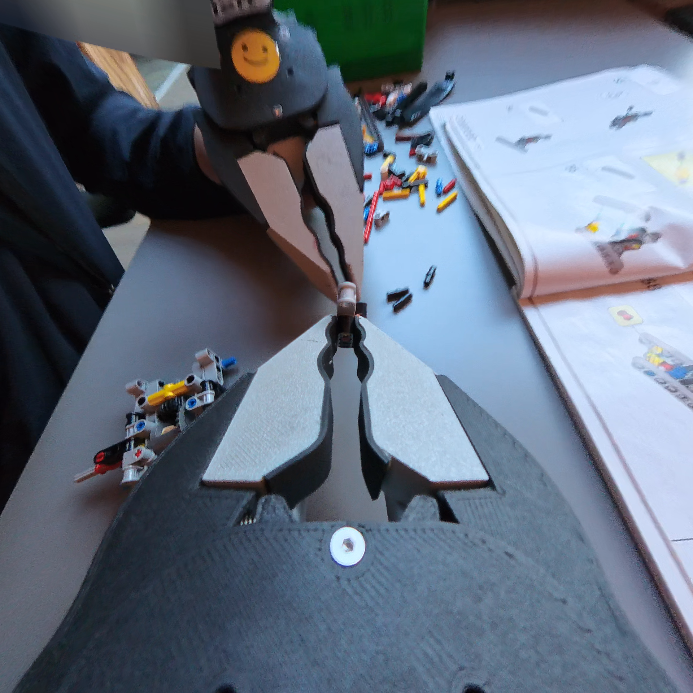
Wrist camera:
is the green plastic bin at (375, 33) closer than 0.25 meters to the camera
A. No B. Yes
A

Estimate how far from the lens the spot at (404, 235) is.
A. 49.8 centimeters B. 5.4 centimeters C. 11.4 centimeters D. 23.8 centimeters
D

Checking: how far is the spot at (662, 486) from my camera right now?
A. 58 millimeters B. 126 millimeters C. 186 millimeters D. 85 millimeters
B

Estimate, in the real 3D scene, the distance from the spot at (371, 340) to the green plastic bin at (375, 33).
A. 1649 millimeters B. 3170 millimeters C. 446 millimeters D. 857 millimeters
C

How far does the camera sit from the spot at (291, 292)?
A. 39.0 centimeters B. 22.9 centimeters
B

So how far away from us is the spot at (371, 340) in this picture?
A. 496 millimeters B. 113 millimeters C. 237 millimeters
B

